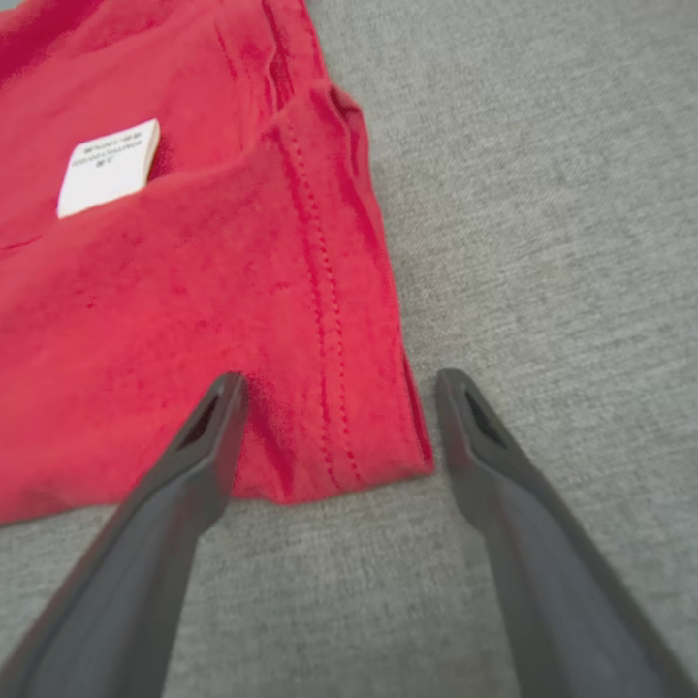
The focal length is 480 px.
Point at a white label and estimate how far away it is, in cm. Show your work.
Position in the image: (112, 158)
Endpoints: (62, 183), (156, 151)
Size in pixels = sqrt((156 - 62)^2 + (183 - 151)^2) = 99 px
Real size: about 2.8 cm
Depth = focal length * real size / size in pixels = 480 * 2.8 / 99 = 13.6 cm
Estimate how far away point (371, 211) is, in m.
0.104
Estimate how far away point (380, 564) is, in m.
0.086
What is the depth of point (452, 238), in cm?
10.9
